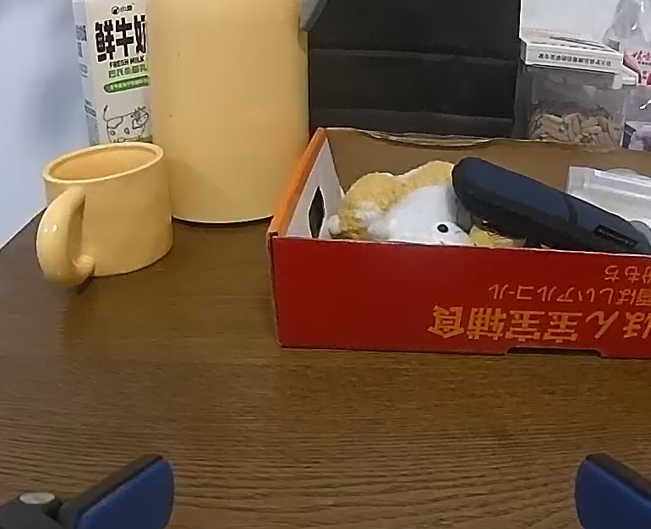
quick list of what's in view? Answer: yellow mug, large yellow container, milk carton, red box, plush toy, dark elongated object, clear container, gripper tips
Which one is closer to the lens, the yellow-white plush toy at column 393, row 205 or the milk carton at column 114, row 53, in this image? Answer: The yellow-white plush toy
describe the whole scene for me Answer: A dark wood-grain table with a yellow mug and a large yellow container at the left, and a carton behind them. To the right is an open red box holding a plush toy and a dark elongated object, with a clear container behind it. Two blue gripper tips show at the bottom corners.
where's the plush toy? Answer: inside the open box, next to the dark elongated object
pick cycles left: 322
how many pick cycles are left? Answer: 322 pick cycles
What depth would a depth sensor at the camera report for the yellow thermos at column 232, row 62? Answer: About 47.4 centimeters
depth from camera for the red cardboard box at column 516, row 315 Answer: About 33.5 centimeters
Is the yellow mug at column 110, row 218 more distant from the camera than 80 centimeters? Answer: No
